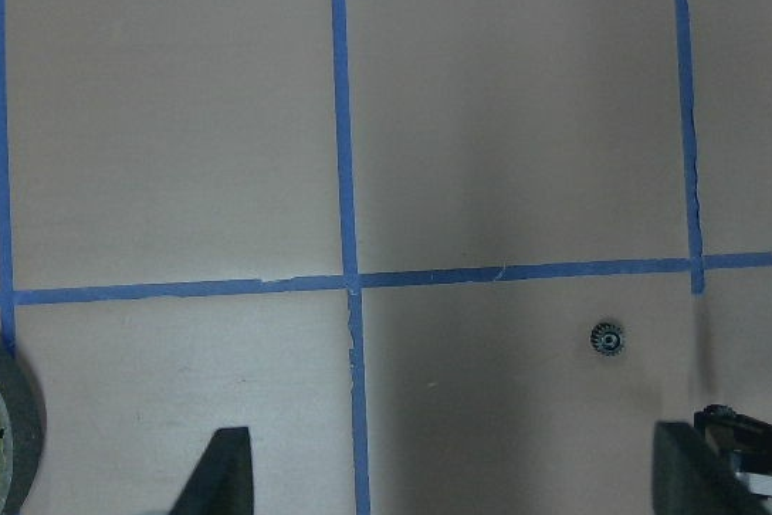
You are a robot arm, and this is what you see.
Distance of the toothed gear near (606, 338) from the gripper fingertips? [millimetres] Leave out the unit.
328
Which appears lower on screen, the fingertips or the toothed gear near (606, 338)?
the fingertips
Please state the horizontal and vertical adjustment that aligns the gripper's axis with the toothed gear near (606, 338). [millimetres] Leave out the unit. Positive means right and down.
[131, 70]
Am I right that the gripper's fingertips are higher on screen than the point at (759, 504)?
yes
